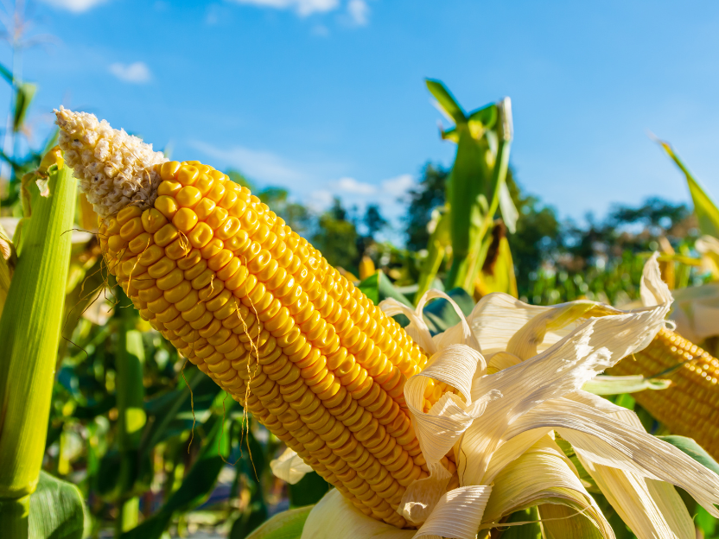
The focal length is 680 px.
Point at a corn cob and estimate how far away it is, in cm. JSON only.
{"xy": [257, 312], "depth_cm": 23.5}
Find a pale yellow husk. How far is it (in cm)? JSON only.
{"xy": [518, 476], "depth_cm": 27.4}
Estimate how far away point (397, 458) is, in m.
0.283
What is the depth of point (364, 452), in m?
0.274
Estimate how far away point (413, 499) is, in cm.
28.2
